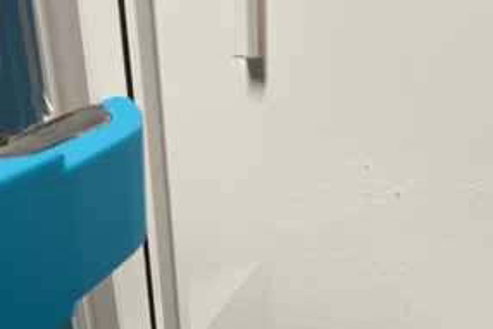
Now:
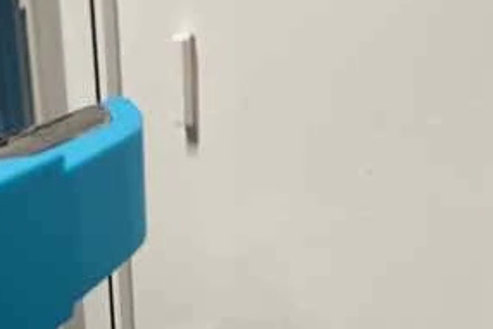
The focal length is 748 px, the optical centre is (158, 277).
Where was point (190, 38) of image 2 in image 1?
out of view
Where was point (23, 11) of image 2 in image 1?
out of view
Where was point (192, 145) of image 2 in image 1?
[255, 83]
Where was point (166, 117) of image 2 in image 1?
[217, 45]
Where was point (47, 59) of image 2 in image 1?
out of view
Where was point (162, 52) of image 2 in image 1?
out of view
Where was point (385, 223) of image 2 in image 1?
out of view
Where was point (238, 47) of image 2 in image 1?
out of view
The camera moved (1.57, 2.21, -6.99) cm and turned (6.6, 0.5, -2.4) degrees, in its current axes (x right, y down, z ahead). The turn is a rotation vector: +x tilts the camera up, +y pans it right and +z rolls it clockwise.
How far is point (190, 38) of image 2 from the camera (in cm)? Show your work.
Match in image 1: out of view, so can't triangulate
Depth by eye ~ 28.7 cm
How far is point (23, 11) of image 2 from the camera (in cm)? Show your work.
Match in image 1: out of view, so can't triangulate
Depth by eye ~ 36.0 cm
